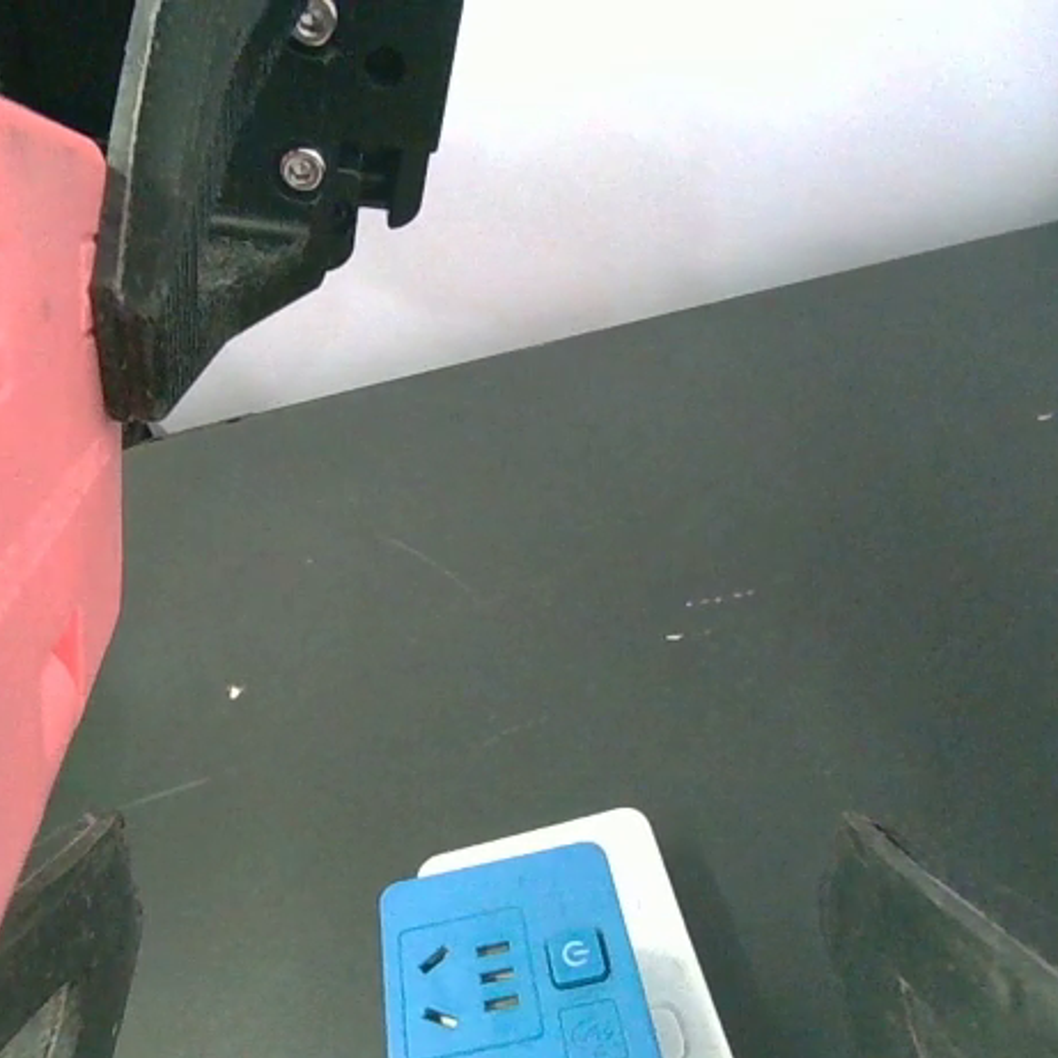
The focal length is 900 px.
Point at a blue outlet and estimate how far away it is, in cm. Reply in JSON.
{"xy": [512, 985], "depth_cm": 20.4}
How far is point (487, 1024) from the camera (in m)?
0.199
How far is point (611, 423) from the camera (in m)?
0.516
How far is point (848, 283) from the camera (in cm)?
57.7
